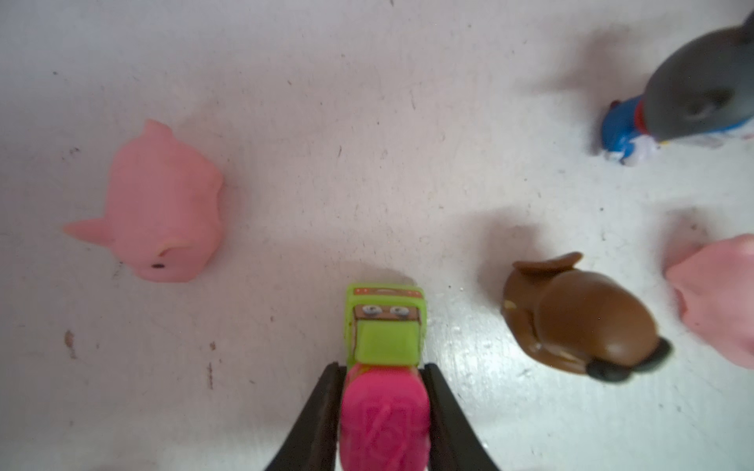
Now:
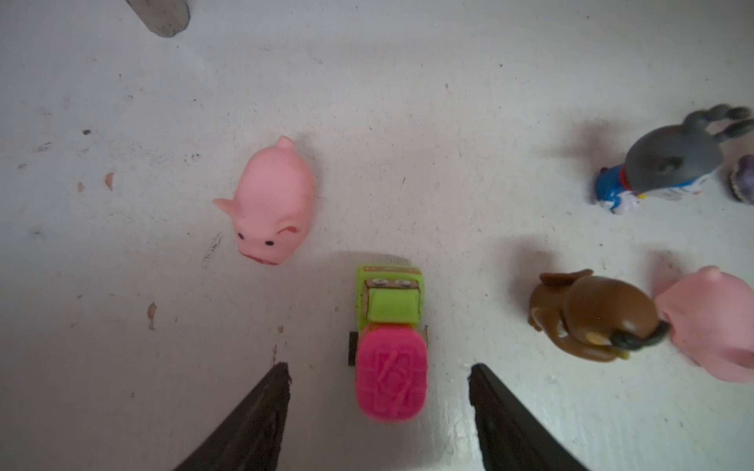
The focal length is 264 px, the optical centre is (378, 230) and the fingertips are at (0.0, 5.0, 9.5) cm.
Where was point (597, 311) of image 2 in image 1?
[574, 331]
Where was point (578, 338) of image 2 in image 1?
[551, 352]
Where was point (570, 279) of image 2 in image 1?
[550, 270]
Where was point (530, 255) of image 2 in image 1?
[506, 233]
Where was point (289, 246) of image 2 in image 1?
[194, 260]
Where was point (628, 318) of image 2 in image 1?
[615, 342]
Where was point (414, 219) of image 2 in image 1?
[356, 202]
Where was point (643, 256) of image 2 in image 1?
[658, 218]
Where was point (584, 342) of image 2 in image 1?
[559, 356]
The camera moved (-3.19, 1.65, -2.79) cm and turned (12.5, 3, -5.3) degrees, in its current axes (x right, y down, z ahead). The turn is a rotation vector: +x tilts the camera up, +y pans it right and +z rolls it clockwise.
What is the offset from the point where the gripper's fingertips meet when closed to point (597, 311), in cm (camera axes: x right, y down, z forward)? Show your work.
In image 1: (574, 331)
Lens distortion: small
With the camera's turn undone = (574, 331) rotated by (-12.5, -3, 5.3) degrees = (562, 418)
Shift in y = 418 − 311 = 107 px
Pixels from centre = 418 − 230 = 188 px
Depth = (focal length × move down − pixels from centre × move ahead) ÷ shift = (264 × 1.65 − 188 × (-2.79)) ÷ 107 = (435.6 − (-524.52)) ÷ 107 = 960.12 ÷ 107 = 9.0 cm
Right of the camera ≈ 7.5 cm
Down from the camera ≈ 2.6 cm
Offset = (right, down, depth) − fingertips = (7.5, 2.6, 9.0) − (0.0, 5.0, 9.5) = (7.5, -2.4, -0.5) cm
Would closing now pinch that exact spot? no
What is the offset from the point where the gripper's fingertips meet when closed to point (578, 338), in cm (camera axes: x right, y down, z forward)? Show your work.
In image 1: (551, 352)
Lens distortion: small
With the camera's turn undone = (551, 352) rotated by (-12.5, -3, 5.3) degrees = (539, 443)
Shift in y = 443 − 338 = 105 px
Pixels from centre = 443 − 230 = 213 px
Depth = (focal length × move down − pixels from centre × move ahead) ÷ shift = (264 × 1.65 − 213 × (-2.79)) ÷ 105 = (435.6 − (-594.27)) ÷ 105 = 1029.87 ÷ 105 = 9.8 cm
Right of the camera ≈ 7.4 cm
Down from the camera ≈ 3.7 cm
Offset = (right, down, depth) − fingertips = (7.4, 3.7, 9.8) − (0.0, 5.0, 9.5) = (7.4, -1.3, 0.3) cm
Would closing now pinch that exact spot? no
